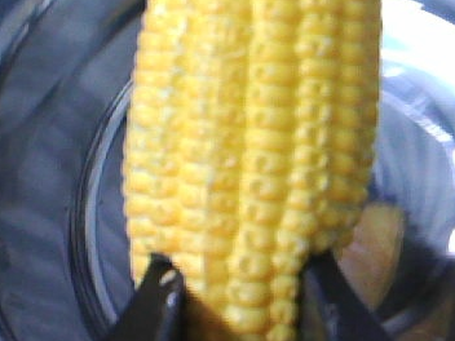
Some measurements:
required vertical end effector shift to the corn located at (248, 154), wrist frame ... Up 0.032 m
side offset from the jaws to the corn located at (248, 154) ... Right 0.003 m
